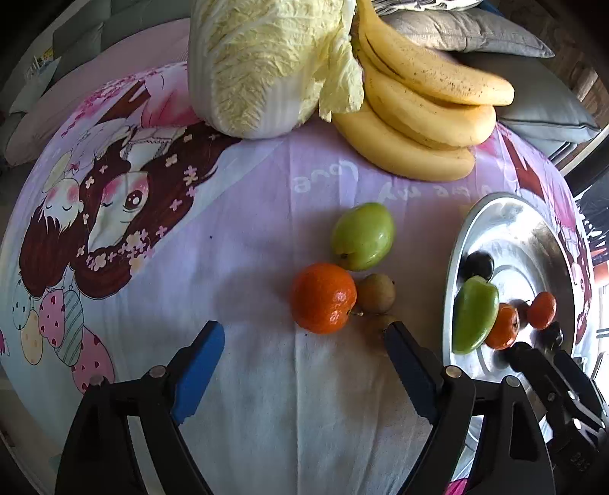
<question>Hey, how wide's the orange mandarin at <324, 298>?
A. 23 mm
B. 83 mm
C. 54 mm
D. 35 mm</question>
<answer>D</answer>
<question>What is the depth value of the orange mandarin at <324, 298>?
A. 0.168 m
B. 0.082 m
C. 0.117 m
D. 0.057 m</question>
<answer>C</answer>
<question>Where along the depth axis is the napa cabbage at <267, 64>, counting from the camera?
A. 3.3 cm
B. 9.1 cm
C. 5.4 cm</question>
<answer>B</answer>
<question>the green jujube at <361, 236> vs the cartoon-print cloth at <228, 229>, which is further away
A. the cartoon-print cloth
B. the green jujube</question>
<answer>A</answer>
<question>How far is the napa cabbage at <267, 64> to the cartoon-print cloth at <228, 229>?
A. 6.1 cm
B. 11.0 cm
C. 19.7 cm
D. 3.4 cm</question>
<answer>B</answer>
